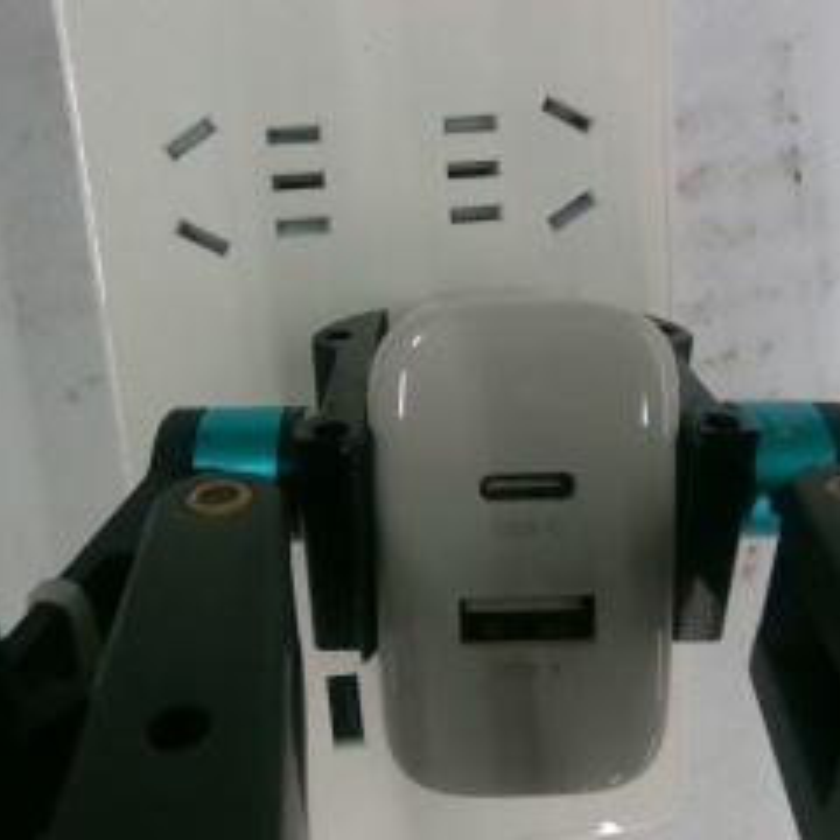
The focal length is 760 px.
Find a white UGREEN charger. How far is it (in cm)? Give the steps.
Pixel: (523, 411)
Endpoints: (523, 299), (523, 792)
Apparent size = 792 − 299 = 493 px
Physical size ≈ 5.7 cm
Depth = focal length × physical size / apparent size = 760 × 5.7 / 493 = 8.8 cm
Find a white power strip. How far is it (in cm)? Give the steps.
Pixel: (355, 155)
Endpoints: (92, 234), (666, 234)
Apparent size = 666 − 92 = 574 px
Physical size ≈ 8.4 cm
Depth = focal length × physical size / apparent size = 760 × 8.4 / 574 = 11.1 cm
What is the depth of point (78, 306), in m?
0.137
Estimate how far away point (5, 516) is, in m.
0.142
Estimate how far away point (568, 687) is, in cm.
8.6
